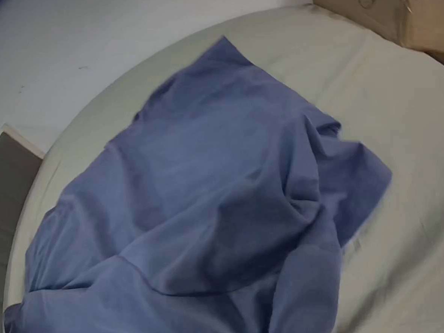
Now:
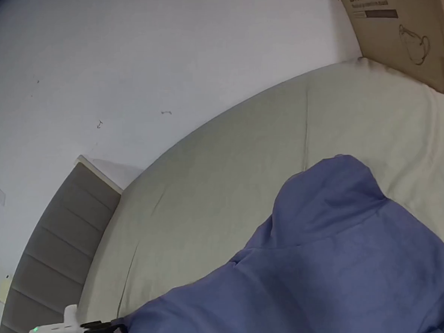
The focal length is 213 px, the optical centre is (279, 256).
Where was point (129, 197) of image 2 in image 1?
[47, 159]
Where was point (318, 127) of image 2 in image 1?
hidden
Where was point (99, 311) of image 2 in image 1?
[14, 297]
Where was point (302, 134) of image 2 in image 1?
hidden
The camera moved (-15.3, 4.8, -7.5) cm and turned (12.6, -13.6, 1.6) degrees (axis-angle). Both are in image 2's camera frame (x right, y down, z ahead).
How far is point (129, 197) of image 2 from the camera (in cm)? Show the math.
In image 1: (47, 159)
Lens distortion: too large to triangulate
Estimated depth ~ 87.1 cm
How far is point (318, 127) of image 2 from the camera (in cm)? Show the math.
In image 1: hidden, so can't triangulate
Estimated depth ~ 41.2 cm
